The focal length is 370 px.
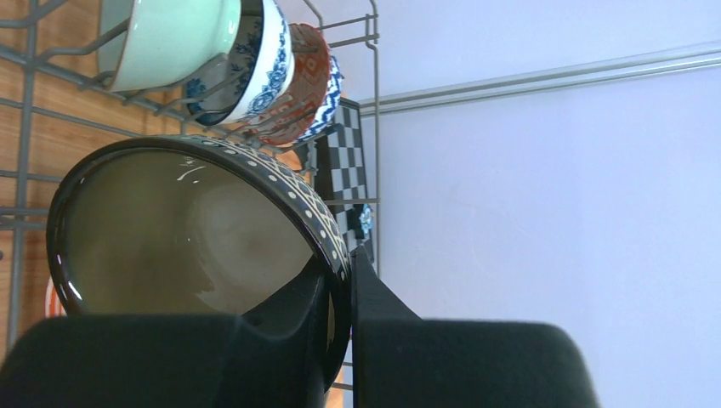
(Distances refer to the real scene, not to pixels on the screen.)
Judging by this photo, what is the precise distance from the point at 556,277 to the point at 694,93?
380 mm

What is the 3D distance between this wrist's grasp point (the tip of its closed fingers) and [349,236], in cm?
48.1

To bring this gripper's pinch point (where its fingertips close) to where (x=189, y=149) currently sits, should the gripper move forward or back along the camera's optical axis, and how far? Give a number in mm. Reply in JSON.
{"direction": "back", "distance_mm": 36}

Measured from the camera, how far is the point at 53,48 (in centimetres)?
24.1

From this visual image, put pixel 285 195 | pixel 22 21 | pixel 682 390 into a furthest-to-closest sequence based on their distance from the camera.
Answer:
pixel 682 390 > pixel 22 21 > pixel 285 195

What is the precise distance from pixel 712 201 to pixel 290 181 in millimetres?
739

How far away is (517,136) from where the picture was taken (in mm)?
690

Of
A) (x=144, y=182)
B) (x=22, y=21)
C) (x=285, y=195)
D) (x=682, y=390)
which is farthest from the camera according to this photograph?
(x=682, y=390)

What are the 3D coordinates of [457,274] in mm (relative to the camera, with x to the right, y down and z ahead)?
(189, 135, 687)

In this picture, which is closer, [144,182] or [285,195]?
[285,195]

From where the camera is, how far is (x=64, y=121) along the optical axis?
0.830ft

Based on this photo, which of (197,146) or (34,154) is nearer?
(197,146)

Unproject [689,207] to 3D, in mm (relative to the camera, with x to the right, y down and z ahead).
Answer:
(534, 9, 581)

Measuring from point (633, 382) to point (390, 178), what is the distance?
530 mm

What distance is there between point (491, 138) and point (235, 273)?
65.0 centimetres

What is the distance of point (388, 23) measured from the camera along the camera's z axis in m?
0.804

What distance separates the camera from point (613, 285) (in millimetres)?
599

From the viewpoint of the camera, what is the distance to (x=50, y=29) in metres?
0.247

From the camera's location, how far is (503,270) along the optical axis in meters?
0.660

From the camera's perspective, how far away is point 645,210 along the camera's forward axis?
0.600 metres

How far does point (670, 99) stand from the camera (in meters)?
0.613

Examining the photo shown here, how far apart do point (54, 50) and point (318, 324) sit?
0.282 m

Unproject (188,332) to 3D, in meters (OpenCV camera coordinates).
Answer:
(-0.016, 0.012, 0.034)

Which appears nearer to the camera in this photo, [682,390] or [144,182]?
[144,182]

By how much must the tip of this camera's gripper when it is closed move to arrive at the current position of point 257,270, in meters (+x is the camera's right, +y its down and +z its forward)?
(-0.036, 0.009, 0.005)

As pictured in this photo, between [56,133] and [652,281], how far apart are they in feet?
2.553

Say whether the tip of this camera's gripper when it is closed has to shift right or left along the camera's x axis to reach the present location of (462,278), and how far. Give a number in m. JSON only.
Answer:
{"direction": "right", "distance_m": 0.204}
